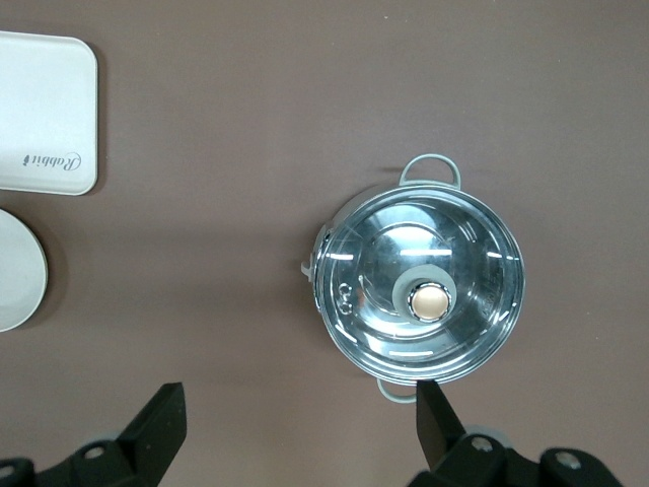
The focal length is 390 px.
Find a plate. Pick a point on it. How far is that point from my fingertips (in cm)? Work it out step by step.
Where the fingertips would meet: pixel (301, 388), depth ≈ 16.4 cm
Plate: pixel (23, 266), depth ≈ 59.9 cm
Ahead = object depth - fingertip depth = 59.9 - 16.4 = 43.5 cm
Right of the fingertips ≈ -45.6 cm
Down from the fingertips ≈ -2.7 cm
Total distance = √(ahead² + right² + down²) = √(43.5² + (-45.6)² + (-2.7)²) = 63.1 cm
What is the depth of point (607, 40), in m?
0.53
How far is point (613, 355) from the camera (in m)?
0.59
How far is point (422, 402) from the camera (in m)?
0.14
